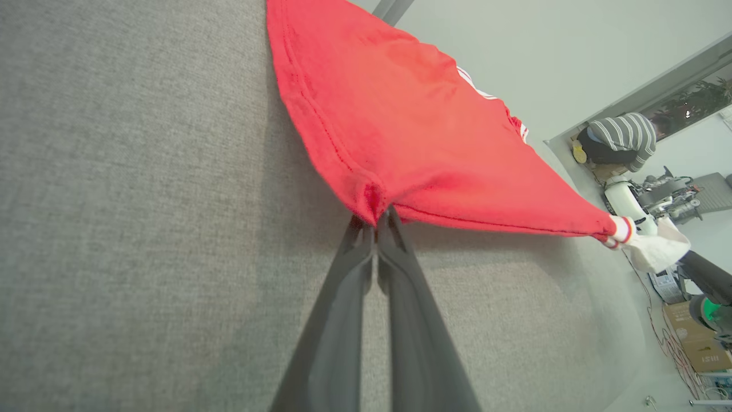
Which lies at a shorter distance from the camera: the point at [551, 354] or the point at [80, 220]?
The point at [80, 220]
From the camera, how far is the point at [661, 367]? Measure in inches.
56.2 inches
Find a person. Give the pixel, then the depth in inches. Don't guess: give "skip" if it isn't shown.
[624, 134], 83.8 inches
